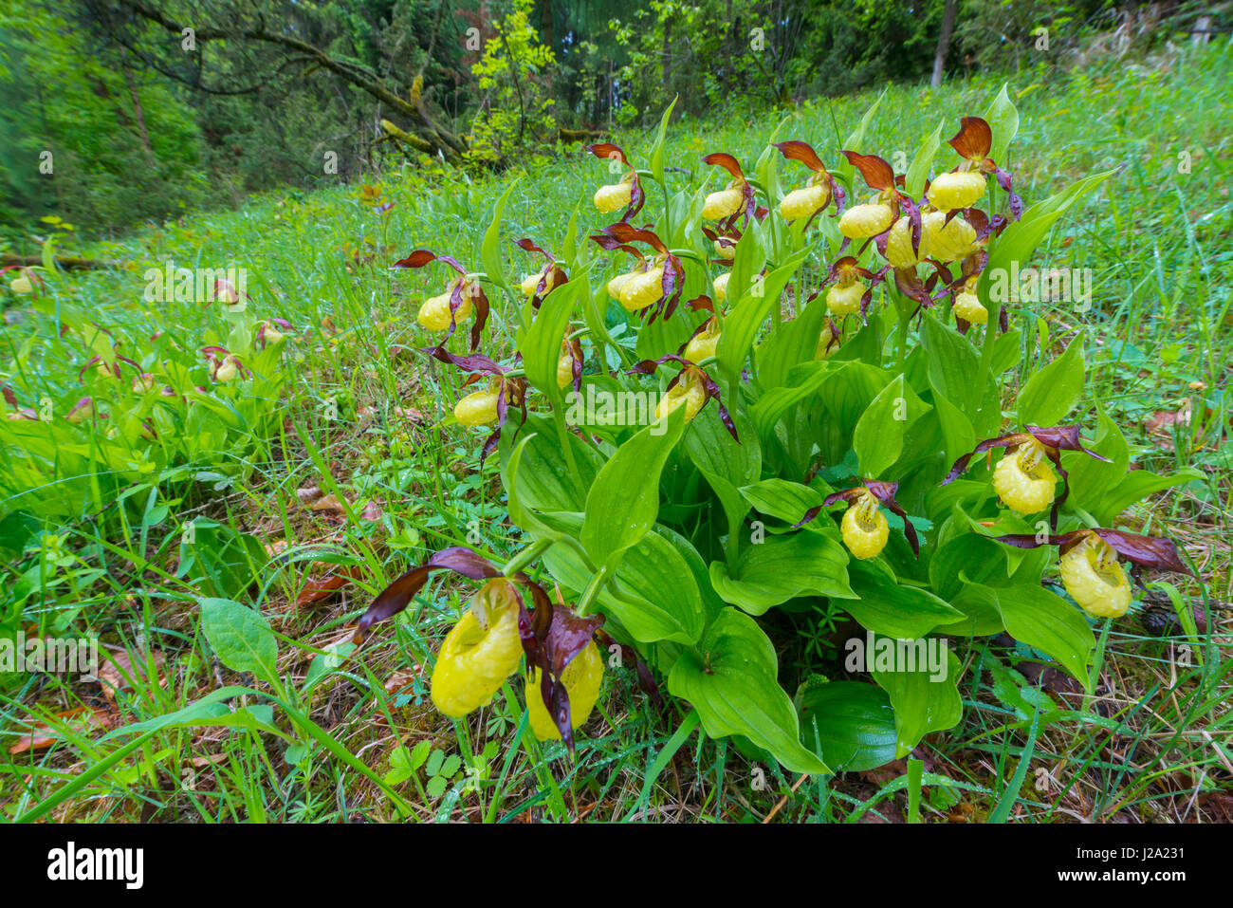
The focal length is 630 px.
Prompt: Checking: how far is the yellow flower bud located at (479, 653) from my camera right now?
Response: 16.1 centimeters

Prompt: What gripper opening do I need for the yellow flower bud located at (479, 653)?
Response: 2.0 centimeters

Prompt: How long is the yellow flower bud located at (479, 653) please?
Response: 3.7 centimeters

